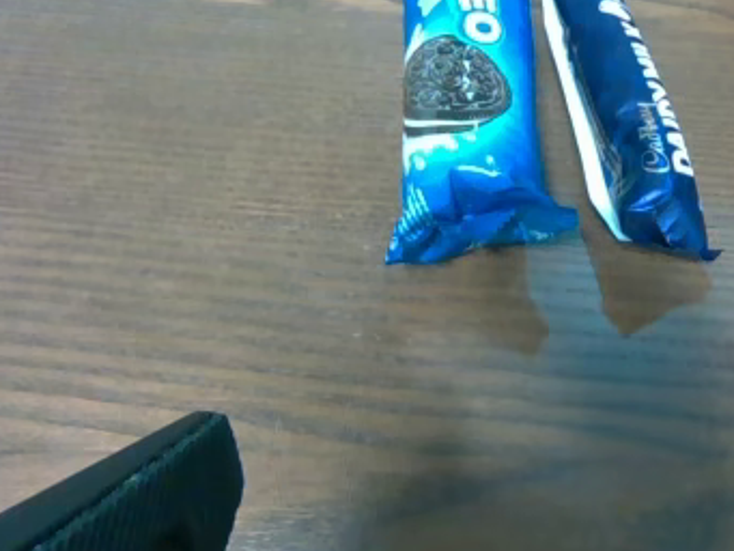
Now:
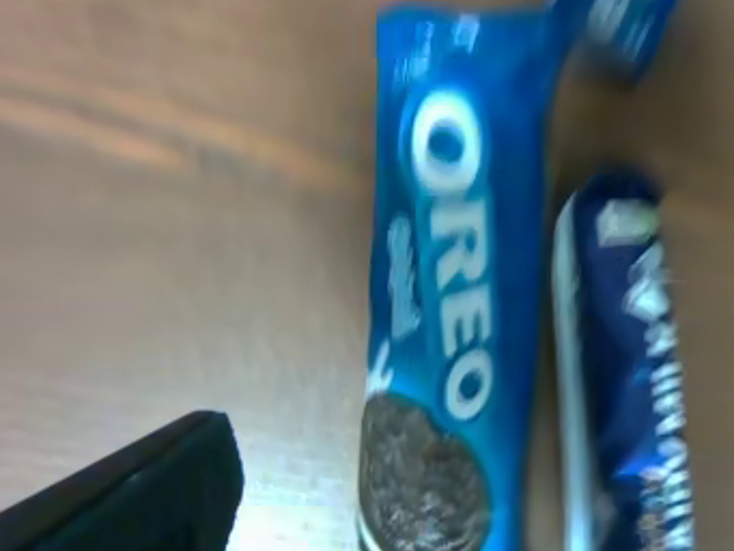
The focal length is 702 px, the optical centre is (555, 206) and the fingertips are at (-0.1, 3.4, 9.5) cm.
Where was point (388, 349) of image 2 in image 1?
[420, 25]
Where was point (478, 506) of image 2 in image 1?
[499, 87]
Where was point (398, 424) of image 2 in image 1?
[430, 52]
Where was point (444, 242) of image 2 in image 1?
out of view
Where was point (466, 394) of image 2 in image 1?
[481, 30]
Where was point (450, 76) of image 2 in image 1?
out of view
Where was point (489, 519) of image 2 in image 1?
[508, 97]
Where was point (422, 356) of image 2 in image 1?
[446, 12]
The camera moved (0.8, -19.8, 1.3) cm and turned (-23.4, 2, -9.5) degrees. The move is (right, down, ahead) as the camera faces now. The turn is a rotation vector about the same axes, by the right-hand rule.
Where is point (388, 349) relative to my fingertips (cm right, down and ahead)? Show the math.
Same point in image 1: (420, 25)
Lens distortion: small
With the camera's turn undone = (420, 25) rotated by (23.4, -2, 9.5) degrees = (427, -371)
Shift in y = -371 - 349 = -720 px
Pixels from centre = -371 - 206 = -577 px
Depth = (focal length · move down - pixels from centre · move ahead) / shift = (702 · (-19.8) - (-577) · 1.3) / (-720) = (-13899.6 - (-750.1)) / (-720) = -13149.5 / (-720) = 18.3 cm
Right of the camera = (x - centre x) · depth / focal length = (388 - 555) · 18.3 / 702 = -4.4 cm
Down from the camera = (y - centre y) · depth / focal length = (349 - 206) · 18.3 / 702 = 3.7 cm
From the fingertips = (right, down, depth) - fingertips = (-4.4, 3.7, 18.3) - (-0.1, 3.4, 9.5) = (-4.3, 0.3, 8.8) cm
Would closing now pinch that exact spot? no
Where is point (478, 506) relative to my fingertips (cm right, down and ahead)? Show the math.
Same point in image 1: (499, 87)
Lens distortion: small
With the camera's turn undone = (499, 87) rotated by (23.4, -2, 9.5) degrees = (513, -262)
Shift in y = -262 - 506 = -768 px
Pixels from centre = -262 - 206 = -468 px
Depth = (focal length · move down - pixels from centre · move ahead) / shift = (702 · (-19.8) - (-468) · 1.3) / (-768) = (-13899.6 - (-608.4)) / (-768) = -13291.2 / (-768) = 17.3 cm
Right of the camera = (x - centre x) · depth / focal length = (478 - 555) · 17.3 / 702 = -1.9 cm
Down from the camera = (y - centre y) · depth / focal length = (506 - 206) · 17.3 / 702 = 7.4 cm
From the fingertips = (right, down, depth) - fingertips = (-1.9, 7.4, 17.3) - (-0.1, 3.4, 9.5) = (-1.8, 4.0, 7.8) cm
Would closing now pinch that exact spot? no
